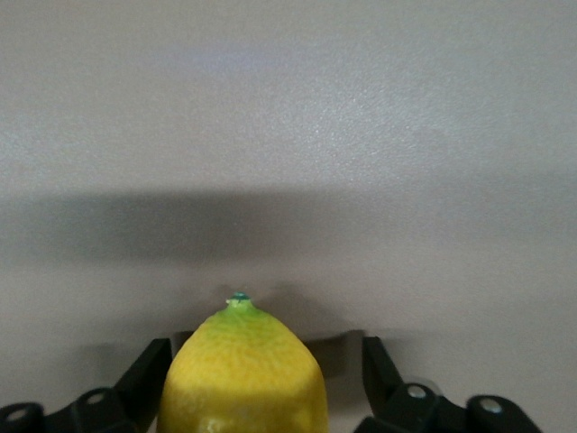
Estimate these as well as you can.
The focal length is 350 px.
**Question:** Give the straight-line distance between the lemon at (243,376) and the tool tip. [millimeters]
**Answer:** 61 millimeters.

